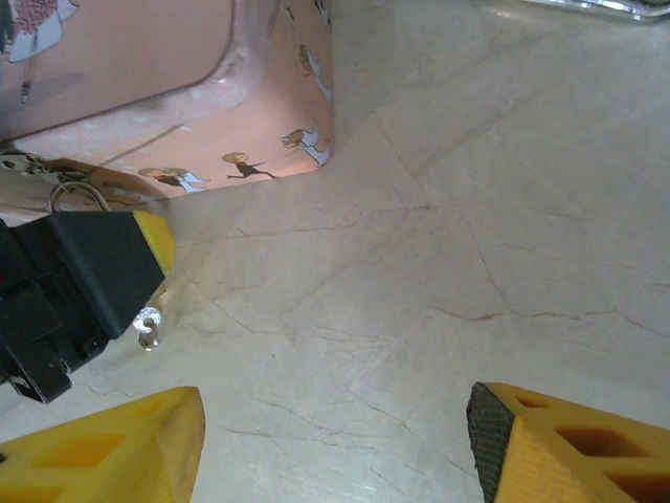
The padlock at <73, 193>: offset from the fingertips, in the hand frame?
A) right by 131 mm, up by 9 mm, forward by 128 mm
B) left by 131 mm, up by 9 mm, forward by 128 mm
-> B) left by 131 mm, up by 9 mm, forward by 128 mm
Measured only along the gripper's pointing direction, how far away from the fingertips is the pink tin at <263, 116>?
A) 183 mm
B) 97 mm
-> B) 97 mm
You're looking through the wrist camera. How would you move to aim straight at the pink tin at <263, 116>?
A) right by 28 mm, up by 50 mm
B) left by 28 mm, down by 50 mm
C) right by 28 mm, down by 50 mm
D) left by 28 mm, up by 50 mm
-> D) left by 28 mm, up by 50 mm
